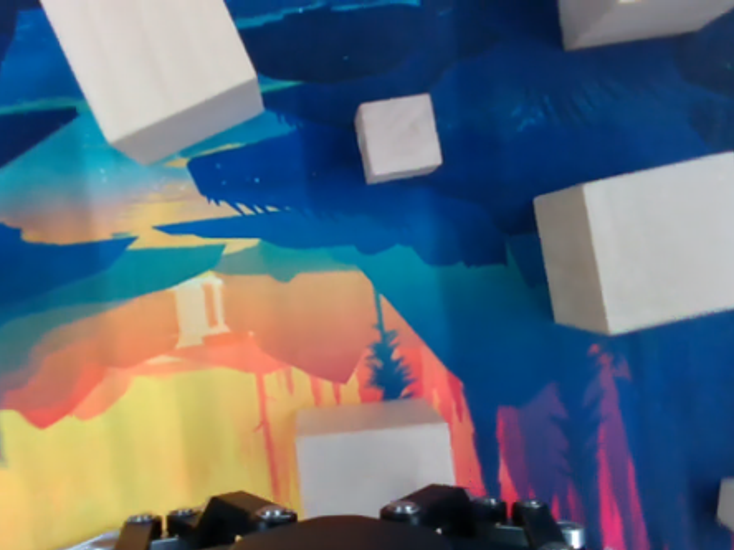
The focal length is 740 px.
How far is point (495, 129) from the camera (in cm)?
33.4
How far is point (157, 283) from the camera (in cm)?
33.2
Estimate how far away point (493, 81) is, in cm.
33.2
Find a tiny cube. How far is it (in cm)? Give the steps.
Position in the image: (397, 137)
Endpoints: (358, 145), (437, 131)
Span in pixels = sqrt((437 - 358)**2 + (145 - 131)**2) = 80 px
Actual span ~ 3.2 cm
Depth = focal length * actual span / span in pixels = 740 * 3.2 / 80 = 29.6 cm
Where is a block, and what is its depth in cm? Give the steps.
Position in the image: (643, 232)
Endpoints: (632, 174), (665, 323)
Span in pixels = sqrt((665 - 632)**2 + (323 - 174)**2) = 153 px
Actual span ~ 5.7 cm
Depth = focal length * actual span / span in pixels = 740 * 5.7 / 153 = 27.6 cm
